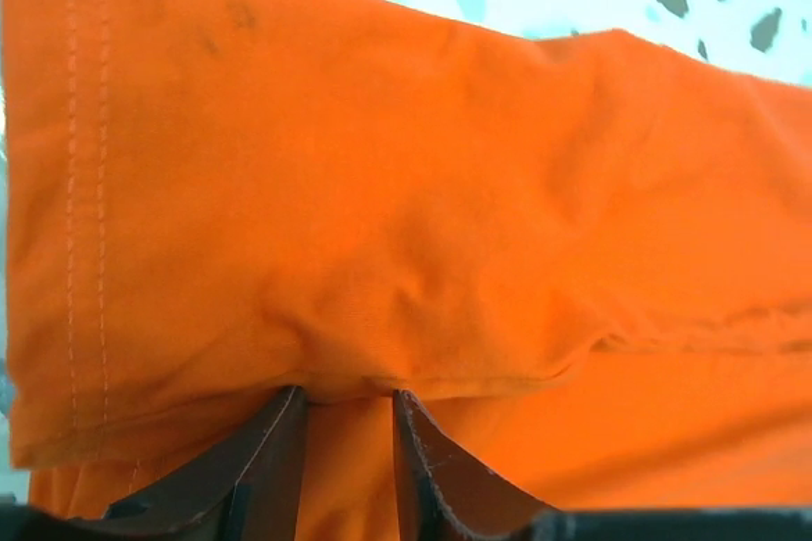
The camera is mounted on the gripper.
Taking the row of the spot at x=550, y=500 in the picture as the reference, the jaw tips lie above it.
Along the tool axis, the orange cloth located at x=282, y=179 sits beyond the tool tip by 3.1 centimeters.
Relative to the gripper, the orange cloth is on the left.
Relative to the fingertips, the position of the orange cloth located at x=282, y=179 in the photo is higher.
